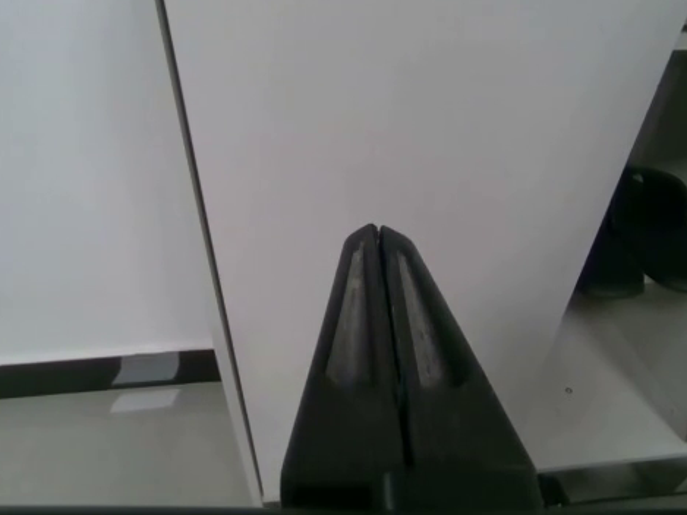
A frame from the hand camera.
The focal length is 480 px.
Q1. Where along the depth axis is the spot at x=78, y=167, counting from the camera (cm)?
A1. approximately 48.9 cm

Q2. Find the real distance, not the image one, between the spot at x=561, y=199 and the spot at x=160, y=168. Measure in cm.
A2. approximately 39.0 cm

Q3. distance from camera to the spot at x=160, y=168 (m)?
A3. approximately 0.500 m

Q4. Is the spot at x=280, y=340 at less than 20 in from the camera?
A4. yes

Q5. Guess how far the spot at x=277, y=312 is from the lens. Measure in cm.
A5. approximately 33.1 cm

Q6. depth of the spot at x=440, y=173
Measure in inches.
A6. approximately 10.9 in

